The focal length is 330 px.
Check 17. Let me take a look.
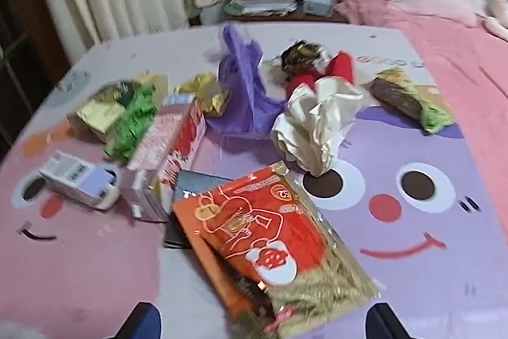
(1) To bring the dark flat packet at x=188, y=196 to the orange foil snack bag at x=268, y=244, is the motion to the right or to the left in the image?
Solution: right
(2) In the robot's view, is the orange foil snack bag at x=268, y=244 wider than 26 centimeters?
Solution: no
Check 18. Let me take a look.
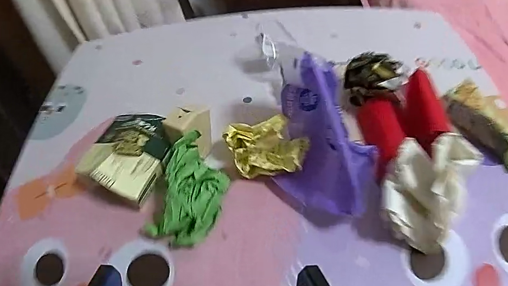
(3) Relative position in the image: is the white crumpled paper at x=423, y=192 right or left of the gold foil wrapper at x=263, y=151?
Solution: right
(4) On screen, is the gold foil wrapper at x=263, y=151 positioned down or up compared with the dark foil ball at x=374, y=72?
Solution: down
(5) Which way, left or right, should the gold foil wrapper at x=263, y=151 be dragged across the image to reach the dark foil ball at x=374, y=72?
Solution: right
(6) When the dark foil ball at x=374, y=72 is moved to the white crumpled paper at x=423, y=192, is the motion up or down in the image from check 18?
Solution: down
